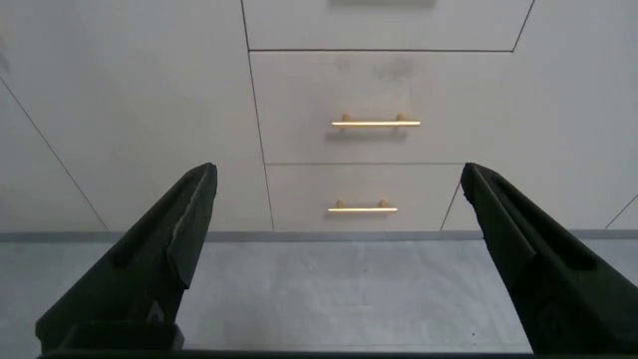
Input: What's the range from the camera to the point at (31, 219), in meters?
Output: 0.754 meters.
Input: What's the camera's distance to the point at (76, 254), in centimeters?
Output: 79.7 centimeters.
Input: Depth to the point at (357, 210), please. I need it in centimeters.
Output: 74.5 centimeters.
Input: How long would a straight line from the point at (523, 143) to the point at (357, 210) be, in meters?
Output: 0.361 meters.
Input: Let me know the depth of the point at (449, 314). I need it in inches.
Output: 26.9 inches.
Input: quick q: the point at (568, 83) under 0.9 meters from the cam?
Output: Yes.
